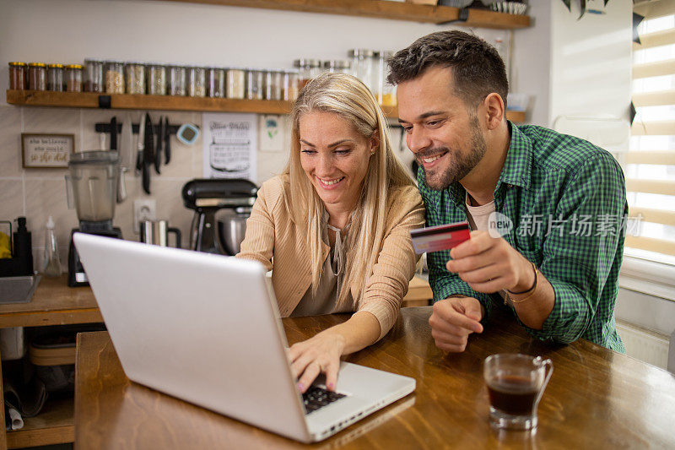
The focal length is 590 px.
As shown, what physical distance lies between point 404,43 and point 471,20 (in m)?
0.35

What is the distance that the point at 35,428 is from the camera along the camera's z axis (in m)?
2.12

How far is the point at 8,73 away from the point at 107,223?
77 cm

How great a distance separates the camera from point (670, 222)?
248 cm

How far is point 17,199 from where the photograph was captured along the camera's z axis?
2.55 meters

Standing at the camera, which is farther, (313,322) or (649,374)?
(313,322)

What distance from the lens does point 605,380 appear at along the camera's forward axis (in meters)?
0.99

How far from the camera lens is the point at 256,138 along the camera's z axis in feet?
9.39

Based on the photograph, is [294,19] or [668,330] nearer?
[668,330]

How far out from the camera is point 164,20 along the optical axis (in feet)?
8.71

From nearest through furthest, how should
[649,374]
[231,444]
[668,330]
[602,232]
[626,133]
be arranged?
1. [231,444]
2. [649,374]
3. [602,232]
4. [668,330]
5. [626,133]

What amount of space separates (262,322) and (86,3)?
2.38 metres

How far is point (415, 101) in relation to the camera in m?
1.39

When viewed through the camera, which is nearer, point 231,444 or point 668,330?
point 231,444

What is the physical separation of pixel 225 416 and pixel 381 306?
0.49 meters

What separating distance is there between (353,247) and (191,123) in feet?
4.79

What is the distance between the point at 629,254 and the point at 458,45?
5.48 feet

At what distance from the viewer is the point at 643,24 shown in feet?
9.14

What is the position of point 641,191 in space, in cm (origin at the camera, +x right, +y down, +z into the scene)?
(135, -15, 261)

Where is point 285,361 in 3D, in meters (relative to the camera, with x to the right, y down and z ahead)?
(-0.06, 0.16, 0.69)

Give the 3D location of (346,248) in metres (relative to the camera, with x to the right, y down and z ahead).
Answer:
(0.02, 0.07, 1.64)

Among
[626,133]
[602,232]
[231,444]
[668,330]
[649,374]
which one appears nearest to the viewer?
[231,444]

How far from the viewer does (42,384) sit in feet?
7.39
